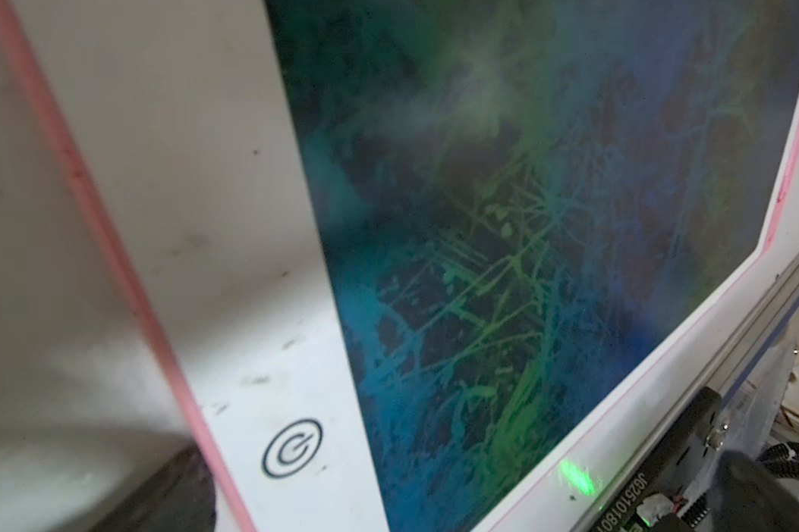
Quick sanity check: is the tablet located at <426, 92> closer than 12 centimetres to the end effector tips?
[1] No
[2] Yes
2
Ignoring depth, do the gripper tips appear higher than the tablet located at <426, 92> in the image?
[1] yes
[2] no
2
